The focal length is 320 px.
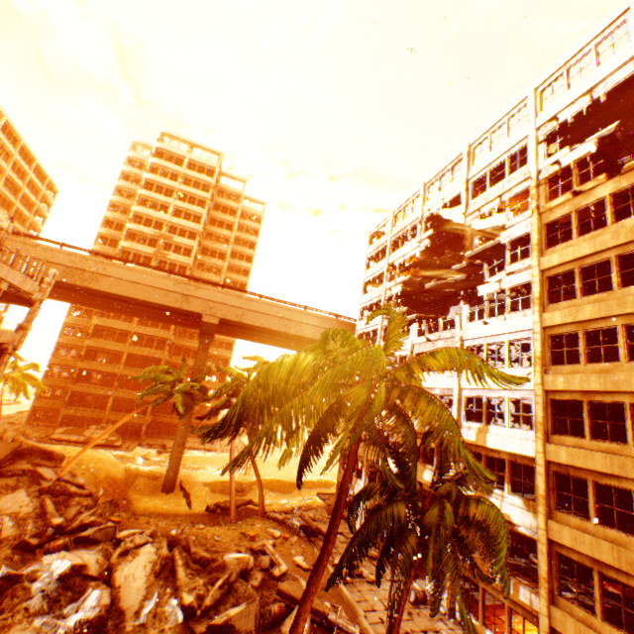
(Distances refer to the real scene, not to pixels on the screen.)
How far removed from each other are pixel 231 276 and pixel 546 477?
56.8 m

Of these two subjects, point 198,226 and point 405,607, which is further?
point 198,226

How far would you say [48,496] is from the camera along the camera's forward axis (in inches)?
667

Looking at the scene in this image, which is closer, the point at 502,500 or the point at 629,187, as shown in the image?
the point at 629,187

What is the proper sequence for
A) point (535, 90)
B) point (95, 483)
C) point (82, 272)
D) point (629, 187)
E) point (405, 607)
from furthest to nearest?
point (82, 272), point (95, 483), point (535, 90), point (405, 607), point (629, 187)

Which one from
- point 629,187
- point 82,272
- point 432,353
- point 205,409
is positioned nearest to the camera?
point 432,353

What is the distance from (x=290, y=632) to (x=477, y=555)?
1237cm

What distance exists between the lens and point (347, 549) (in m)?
7.85

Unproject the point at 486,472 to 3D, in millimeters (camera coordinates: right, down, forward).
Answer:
(4034, 3681, 7527)

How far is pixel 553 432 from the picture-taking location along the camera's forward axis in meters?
14.0

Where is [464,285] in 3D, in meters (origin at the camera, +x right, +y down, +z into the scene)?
(12.25, -2.60, 26.39)

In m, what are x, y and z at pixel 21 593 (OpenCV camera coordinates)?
(-10.91, 10.22, 11.70)

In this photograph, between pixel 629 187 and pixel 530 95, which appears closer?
pixel 629 187

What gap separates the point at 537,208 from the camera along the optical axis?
1723cm

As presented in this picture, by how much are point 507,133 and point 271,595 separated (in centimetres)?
2954

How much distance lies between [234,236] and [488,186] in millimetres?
46036

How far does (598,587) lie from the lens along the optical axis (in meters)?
11.3

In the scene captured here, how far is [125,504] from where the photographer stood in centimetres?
2730

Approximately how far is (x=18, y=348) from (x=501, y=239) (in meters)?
30.9

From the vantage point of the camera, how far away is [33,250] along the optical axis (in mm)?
27969

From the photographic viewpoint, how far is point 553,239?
1892cm

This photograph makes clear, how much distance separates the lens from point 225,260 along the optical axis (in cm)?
5694

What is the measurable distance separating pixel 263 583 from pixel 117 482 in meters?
20.8
